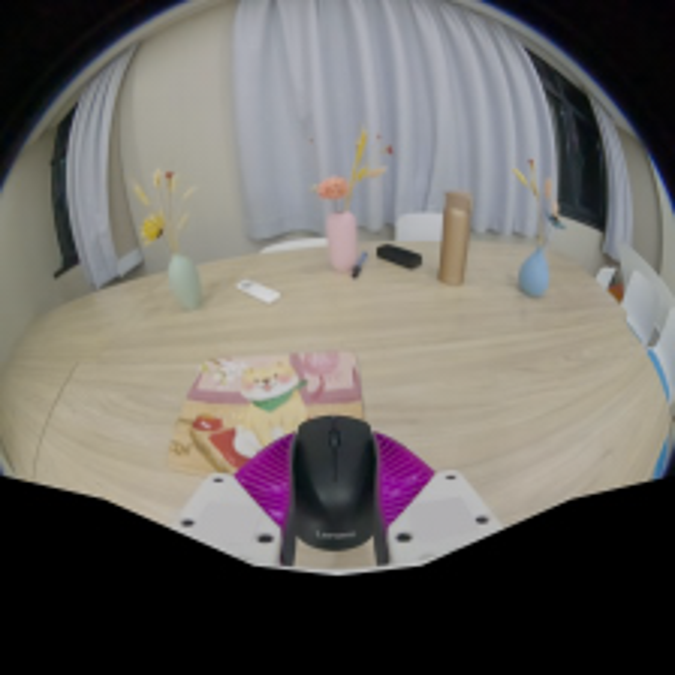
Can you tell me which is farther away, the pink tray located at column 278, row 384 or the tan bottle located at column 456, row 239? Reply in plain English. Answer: Between the pink tray located at column 278, row 384 and the tan bottle located at column 456, row 239, the more distant from the lens is the tan bottle.
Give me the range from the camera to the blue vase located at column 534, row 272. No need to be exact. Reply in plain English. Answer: Judging by eye, the blue vase located at column 534, row 272 is 47 cm from the camera.
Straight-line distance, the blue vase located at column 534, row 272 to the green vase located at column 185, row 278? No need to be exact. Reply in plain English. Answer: distance from the blue vase located at column 534, row 272 to the green vase located at column 185, row 278 is roughly 78 cm
